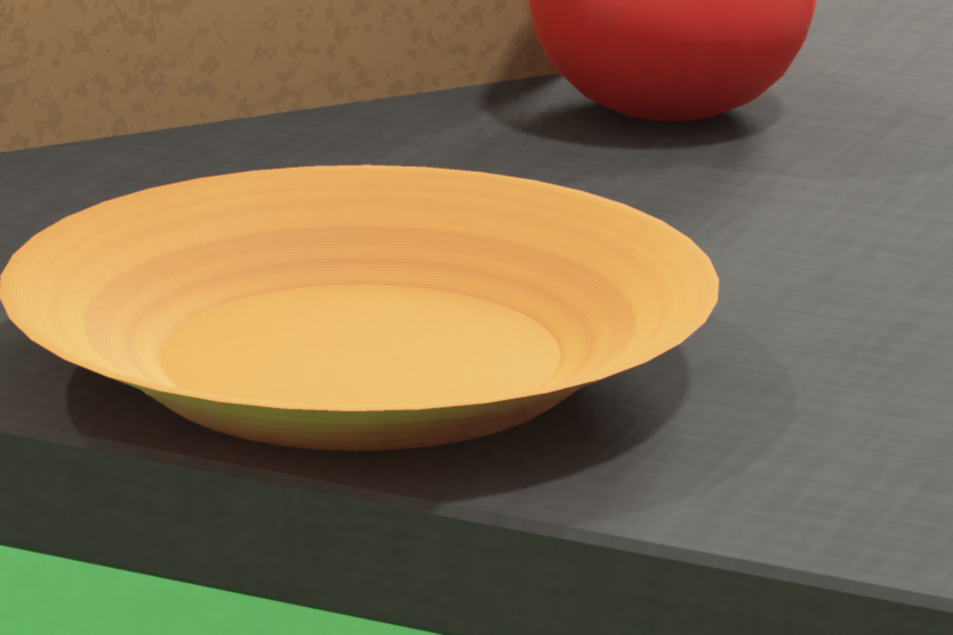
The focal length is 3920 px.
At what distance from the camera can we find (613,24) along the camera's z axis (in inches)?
40.20

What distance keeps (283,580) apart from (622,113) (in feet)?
0.856

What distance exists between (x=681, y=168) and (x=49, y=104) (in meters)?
0.167

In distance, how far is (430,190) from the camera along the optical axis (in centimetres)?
94.1

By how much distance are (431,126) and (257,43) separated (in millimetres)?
52

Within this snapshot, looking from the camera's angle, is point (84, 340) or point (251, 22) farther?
point (251, 22)

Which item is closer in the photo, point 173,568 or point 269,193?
point 173,568

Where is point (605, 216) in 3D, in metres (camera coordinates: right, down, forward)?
(0.030, -0.024, 0.920)

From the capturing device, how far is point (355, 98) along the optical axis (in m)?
1.071

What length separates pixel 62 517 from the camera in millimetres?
851

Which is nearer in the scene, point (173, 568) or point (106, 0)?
point (173, 568)

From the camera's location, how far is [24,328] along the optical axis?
0.842 meters

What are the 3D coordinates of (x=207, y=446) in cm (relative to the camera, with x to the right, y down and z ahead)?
(-5.7, 2.8, 83.8)

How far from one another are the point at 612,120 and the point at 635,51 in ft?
0.128

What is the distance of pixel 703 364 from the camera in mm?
886

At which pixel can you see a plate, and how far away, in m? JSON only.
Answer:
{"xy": [359, 300], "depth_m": 0.912}

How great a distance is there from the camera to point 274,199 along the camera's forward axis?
93.7 cm

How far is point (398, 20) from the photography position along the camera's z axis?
1.069 metres
